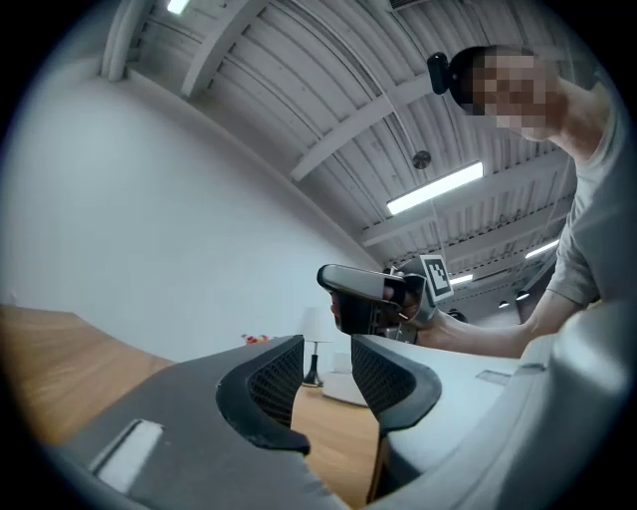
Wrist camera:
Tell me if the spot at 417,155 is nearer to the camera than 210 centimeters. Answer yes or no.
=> yes
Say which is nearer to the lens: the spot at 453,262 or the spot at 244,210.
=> the spot at 244,210
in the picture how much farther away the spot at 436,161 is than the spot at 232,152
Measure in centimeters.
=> 19 centimeters
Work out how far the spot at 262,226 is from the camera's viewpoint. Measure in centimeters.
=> 132 centimeters
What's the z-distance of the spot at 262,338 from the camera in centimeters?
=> 53 centimeters
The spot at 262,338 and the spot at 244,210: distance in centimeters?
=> 110 centimeters
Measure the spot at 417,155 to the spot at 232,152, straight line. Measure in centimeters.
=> 178 centimeters
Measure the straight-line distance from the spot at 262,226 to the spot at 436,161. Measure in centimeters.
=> 218 centimeters
